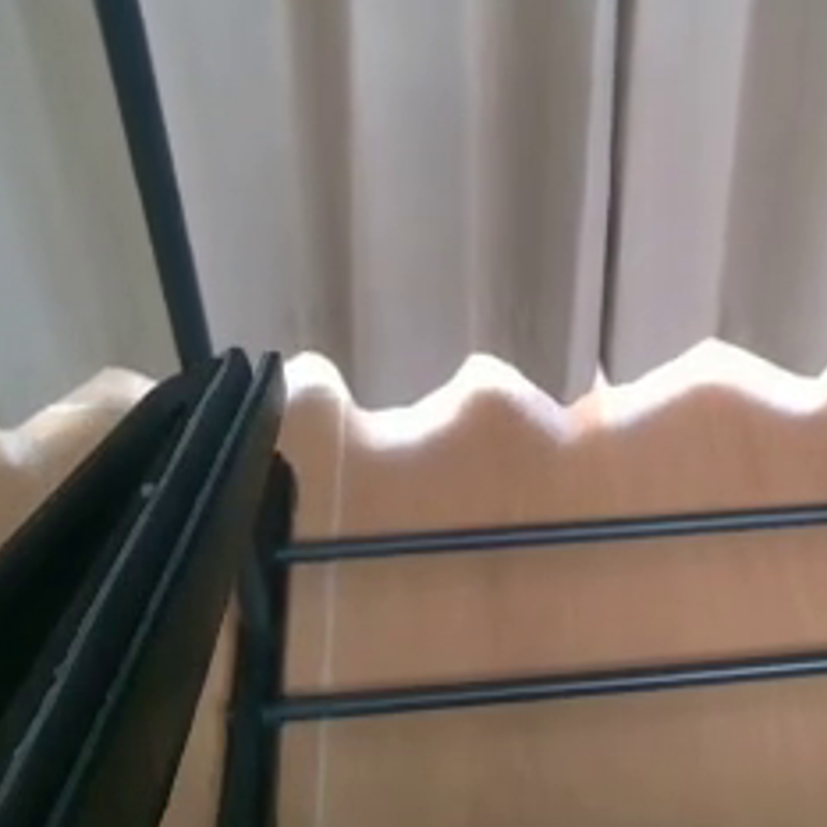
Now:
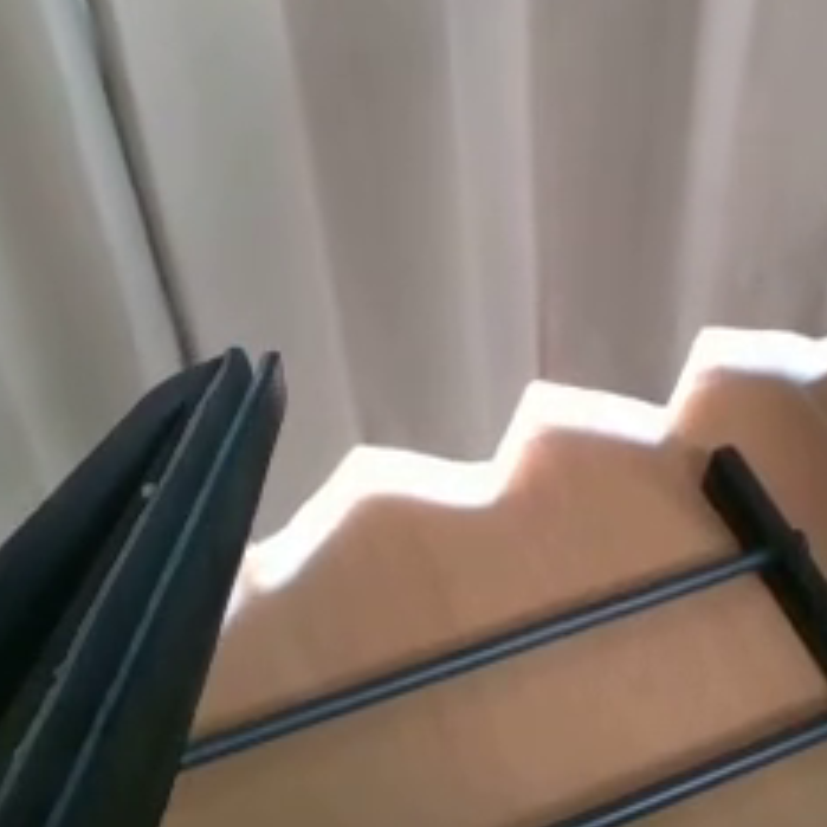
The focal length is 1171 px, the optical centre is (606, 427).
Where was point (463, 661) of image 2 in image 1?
[769, 520]
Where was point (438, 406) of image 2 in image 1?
[786, 323]
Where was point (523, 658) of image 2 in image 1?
[819, 532]
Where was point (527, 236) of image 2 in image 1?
out of view
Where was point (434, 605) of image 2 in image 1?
[750, 476]
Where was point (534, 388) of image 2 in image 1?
out of view
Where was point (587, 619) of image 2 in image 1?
out of view
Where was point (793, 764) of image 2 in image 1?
out of view
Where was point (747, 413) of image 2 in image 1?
out of view
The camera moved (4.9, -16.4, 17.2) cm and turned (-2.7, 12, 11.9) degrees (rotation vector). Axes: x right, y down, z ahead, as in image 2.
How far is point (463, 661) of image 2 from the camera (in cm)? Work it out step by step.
Same point in image 1: (769, 520)
Lens distortion: small
Corrected for the turn = (769, 520) rotated by (2.7, -12, -11.9) degrees = (534, 454)
Parallax in y = 454 - 661 = -207 px
Pixels from centre = 454 - 427 = 27 px
Depth = (focal length × move down - pixels from centre × move ahead) / parallax = (1171 × (-16.4) - 27 × 17.2) / (-207) = (-19204.4 - 464.4) / (-207) = -19668.8 / (-207) = 95.0 cm
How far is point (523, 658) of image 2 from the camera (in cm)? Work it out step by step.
Same point in image 1: (819, 532)
Lens distortion: small
Corrected for the turn = (819, 532) rotated by (2.7, -12, -11.9) degrees = (584, 455)
Parallax in y = 455 - 658 = -203 px
Pixels from centre = 455 - 427 = 28 px
Depth = (focal length × move down - pixels from centre × move ahead) / parallax = (1171 × (-16.4) - 28 × 17.2) / (-203) = (-19204.4 - 481.6) / (-203) = -19686 / (-203) = 97.0 cm
